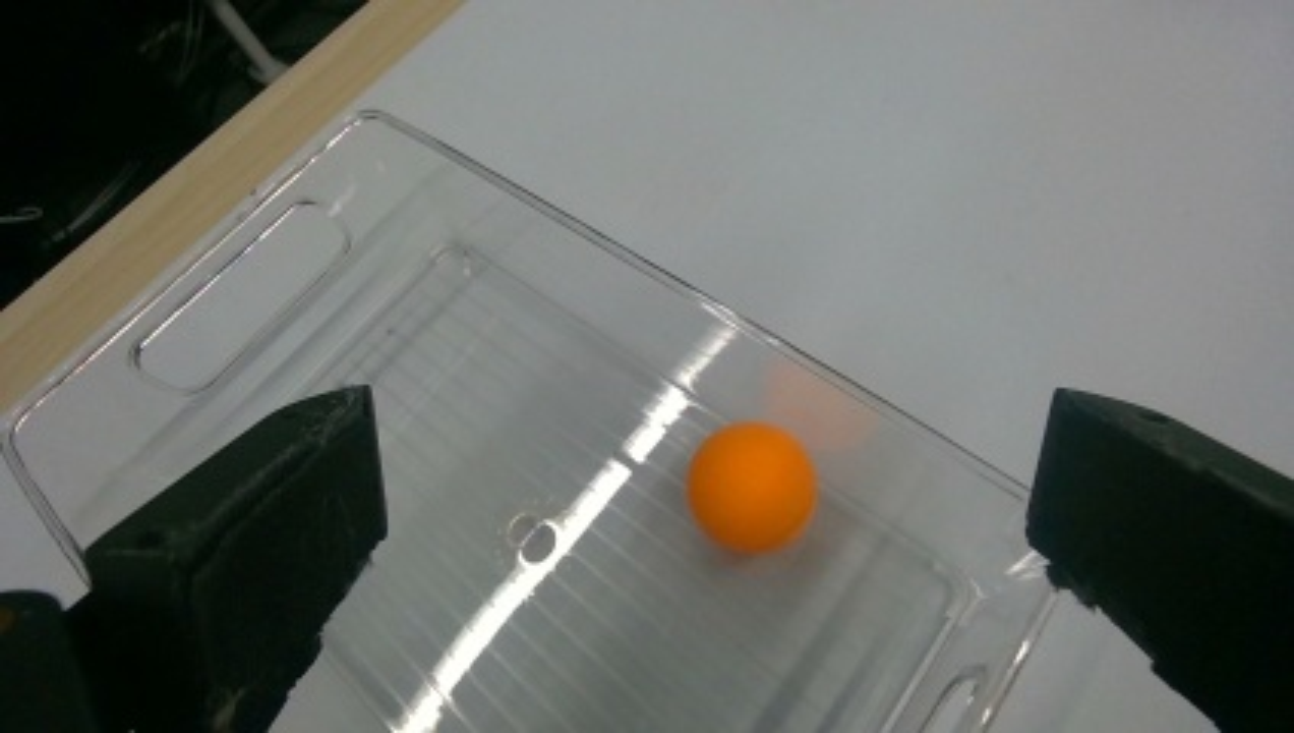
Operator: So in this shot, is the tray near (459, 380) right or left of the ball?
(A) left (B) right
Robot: (A) left
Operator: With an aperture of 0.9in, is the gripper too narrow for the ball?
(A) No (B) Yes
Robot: (B) Yes
